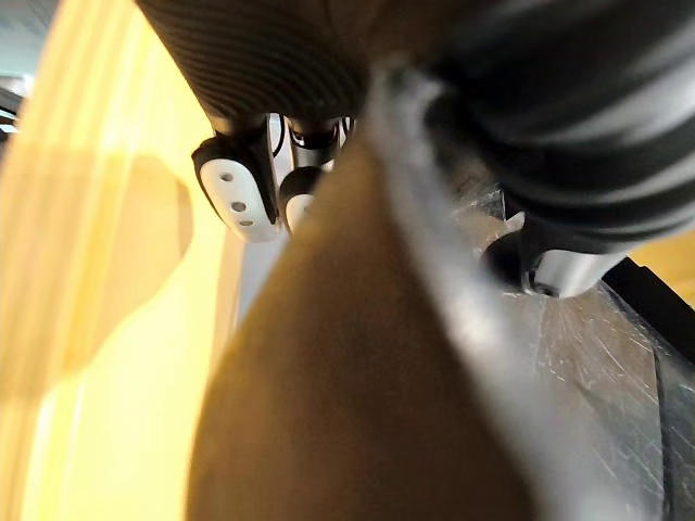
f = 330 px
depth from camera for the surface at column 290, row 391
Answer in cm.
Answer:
around 6.6 cm
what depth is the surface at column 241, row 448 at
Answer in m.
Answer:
around 0.067 m
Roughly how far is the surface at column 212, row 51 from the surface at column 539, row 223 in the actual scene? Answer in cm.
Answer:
around 8.1 cm
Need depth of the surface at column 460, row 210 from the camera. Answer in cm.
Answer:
around 7.7 cm
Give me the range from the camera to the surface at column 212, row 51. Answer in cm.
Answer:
around 6.4 cm
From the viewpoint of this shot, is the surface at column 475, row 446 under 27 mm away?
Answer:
no
